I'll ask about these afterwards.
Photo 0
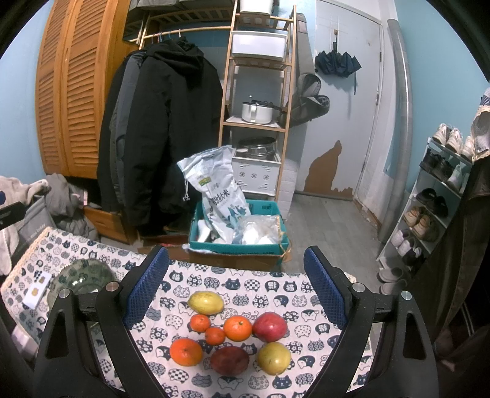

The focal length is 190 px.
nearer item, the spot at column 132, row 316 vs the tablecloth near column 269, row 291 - The spot at column 132, row 316
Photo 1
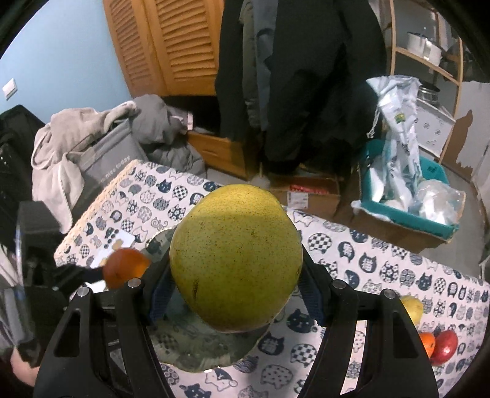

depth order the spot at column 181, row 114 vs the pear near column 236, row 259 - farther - The spot at column 181, row 114
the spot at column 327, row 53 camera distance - 292 mm
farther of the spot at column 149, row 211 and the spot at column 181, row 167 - The spot at column 181, row 167
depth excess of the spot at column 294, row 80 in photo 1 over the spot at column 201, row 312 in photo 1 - 266 mm
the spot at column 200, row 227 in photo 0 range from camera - 723 mm
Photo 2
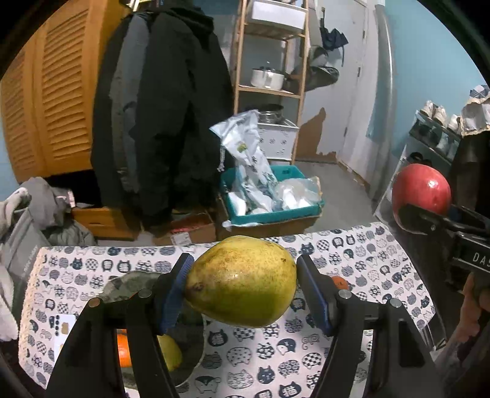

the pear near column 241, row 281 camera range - 83 mm
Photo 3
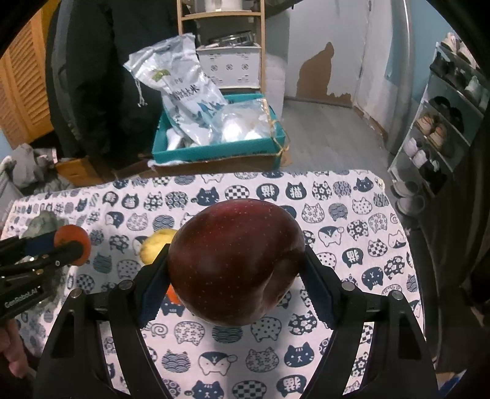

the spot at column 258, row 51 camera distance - 492 mm
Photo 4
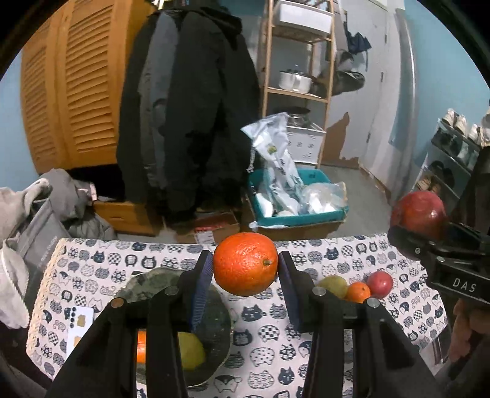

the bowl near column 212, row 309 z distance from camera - 317 mm
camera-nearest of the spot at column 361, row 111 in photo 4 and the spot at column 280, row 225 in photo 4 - The spot at column 280, row 225 in photo 4
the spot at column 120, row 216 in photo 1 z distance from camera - 400 mm
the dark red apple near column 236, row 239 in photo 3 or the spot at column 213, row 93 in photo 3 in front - The dark red apple near column 236, row 239 in photo 3
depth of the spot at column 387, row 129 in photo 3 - 1078 mm
